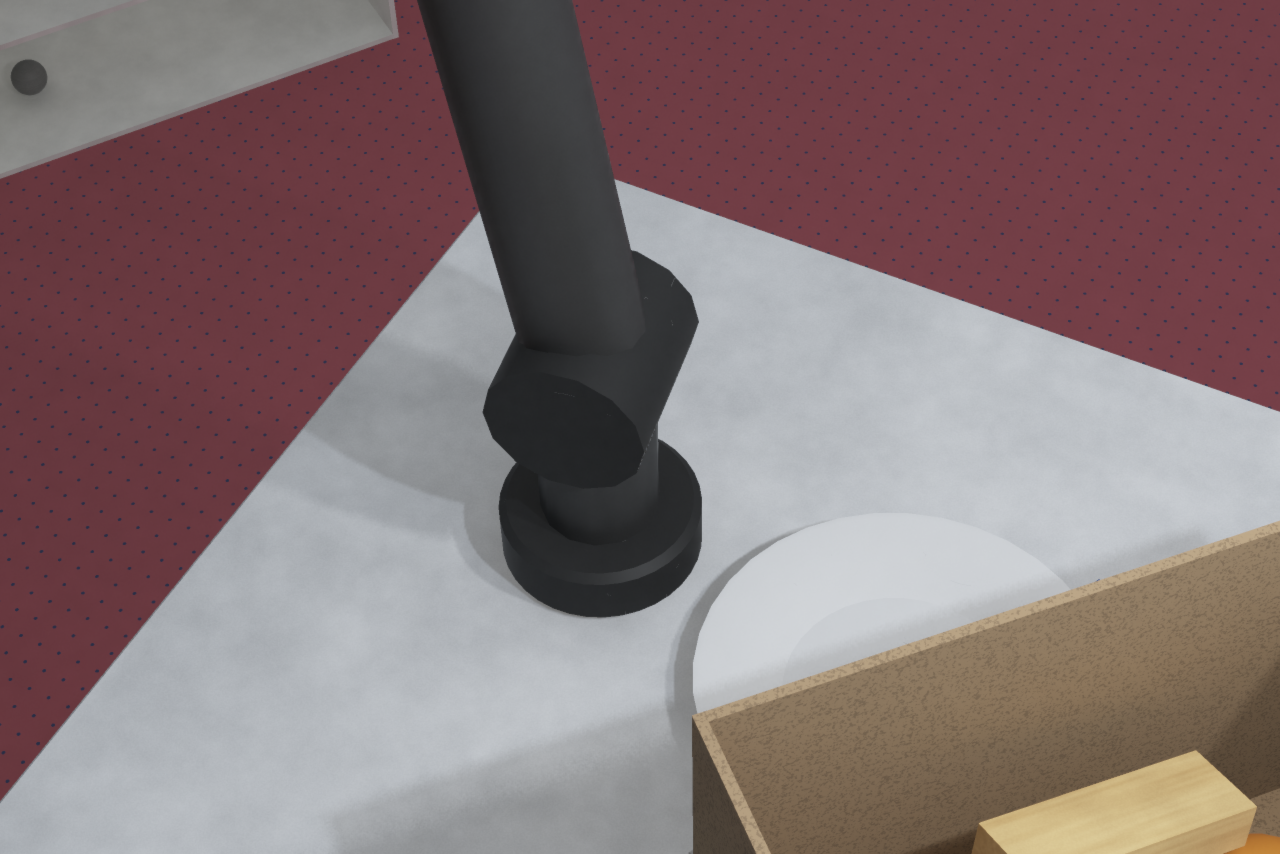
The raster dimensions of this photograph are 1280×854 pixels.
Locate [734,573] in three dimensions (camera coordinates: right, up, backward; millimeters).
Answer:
(48, -74, -1142)

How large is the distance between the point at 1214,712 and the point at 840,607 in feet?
0.702

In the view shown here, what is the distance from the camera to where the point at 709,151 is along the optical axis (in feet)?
8.722

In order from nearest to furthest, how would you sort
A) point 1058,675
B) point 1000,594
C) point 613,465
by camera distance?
point 1058,675
point 613,465
point 1000,594

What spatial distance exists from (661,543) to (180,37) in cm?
186.9

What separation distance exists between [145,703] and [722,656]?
281mm

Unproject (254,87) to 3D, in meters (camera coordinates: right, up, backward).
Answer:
(-0.468, 0.412, -2.749)

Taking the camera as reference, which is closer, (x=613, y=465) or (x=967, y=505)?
(x=613, y=465)

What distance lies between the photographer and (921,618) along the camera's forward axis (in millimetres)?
1116

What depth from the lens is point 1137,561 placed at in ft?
3.744

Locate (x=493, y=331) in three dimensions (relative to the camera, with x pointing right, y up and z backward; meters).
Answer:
(-0.081, 0.053, -1.254)

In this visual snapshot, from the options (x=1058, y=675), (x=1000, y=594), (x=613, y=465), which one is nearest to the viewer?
(x=1058, y=675)

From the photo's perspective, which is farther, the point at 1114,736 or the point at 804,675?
the point at 804,675

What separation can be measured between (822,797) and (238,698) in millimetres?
336

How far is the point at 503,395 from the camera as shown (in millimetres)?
1024

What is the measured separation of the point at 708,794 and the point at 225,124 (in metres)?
2.003

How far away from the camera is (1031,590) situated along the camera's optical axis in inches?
43.81

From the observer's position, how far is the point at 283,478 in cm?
118.9

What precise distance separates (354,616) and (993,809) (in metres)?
0.345

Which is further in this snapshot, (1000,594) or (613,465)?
(1000,594)

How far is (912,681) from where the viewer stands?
857mm

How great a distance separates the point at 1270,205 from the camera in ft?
8.462

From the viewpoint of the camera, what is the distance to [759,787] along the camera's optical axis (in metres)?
0.873
